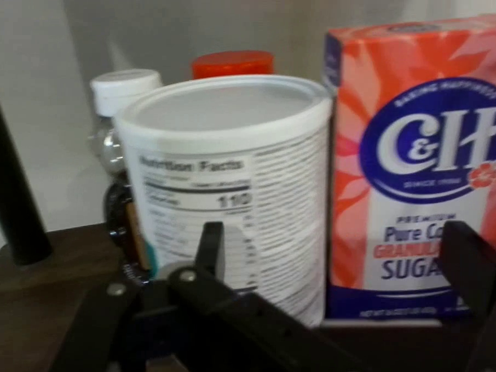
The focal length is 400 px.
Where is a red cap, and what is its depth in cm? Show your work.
Location: (232, 63)
Endpoints: (191, 66), (273, 61)
Size in pixels = √((273 - 191)² + (66 - 61)²) = 82 px
Actual size ≈ 5.3 cm
Depth = focal length · actual size / size in pixels = 400 · 5.3 / 82 = 25.9 cm
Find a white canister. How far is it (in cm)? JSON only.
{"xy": [237, 207], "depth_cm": 16.6}
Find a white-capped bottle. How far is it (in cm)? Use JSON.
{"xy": [125, 90], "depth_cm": 22.4}
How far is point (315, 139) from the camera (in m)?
0.174
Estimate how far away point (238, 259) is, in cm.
17.8
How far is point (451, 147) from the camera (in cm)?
19.2
